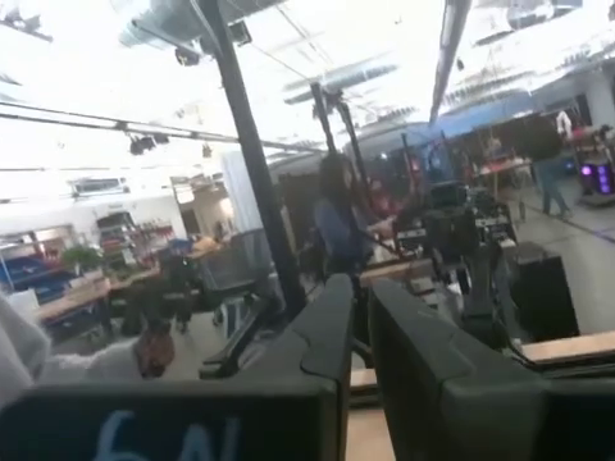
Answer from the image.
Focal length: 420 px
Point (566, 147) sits 5.1 m from the camera.
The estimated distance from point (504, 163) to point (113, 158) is 4.7 m.
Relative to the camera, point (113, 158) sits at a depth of 4.8 m.
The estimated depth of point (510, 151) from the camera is 5.1 m.
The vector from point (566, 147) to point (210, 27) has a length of 5.6 m.
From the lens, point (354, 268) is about 2.3 m away.
